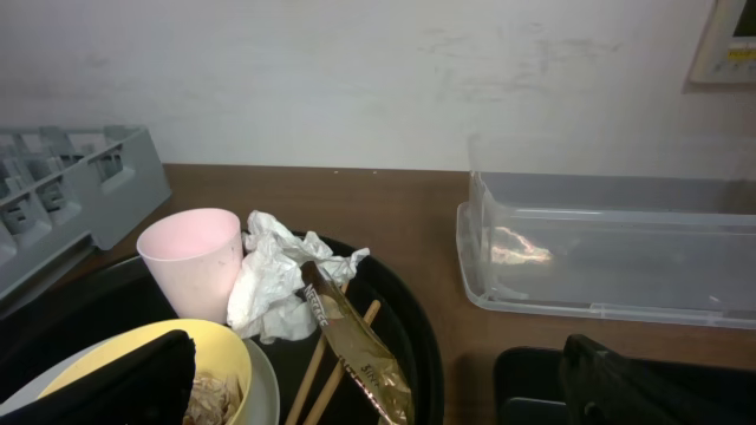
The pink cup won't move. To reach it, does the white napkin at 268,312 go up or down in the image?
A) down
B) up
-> B)
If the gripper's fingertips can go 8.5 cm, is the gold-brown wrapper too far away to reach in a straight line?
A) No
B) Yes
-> B)
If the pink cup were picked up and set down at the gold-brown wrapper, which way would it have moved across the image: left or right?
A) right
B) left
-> A)
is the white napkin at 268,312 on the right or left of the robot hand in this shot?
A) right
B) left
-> B)
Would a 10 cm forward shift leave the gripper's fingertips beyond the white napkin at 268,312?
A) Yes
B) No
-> B)
